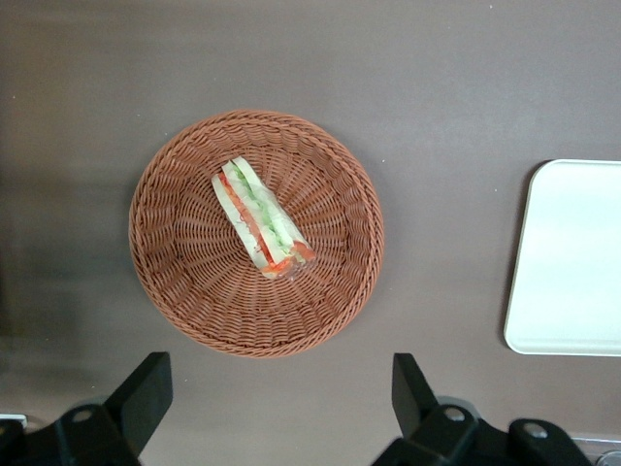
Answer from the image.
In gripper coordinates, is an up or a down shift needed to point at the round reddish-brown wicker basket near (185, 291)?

Move the gripper down.

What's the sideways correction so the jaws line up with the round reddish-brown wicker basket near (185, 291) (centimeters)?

Probably 14.8 cm to the left.

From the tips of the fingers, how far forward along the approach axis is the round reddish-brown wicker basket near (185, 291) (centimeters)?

That'd be 30.7 cm.

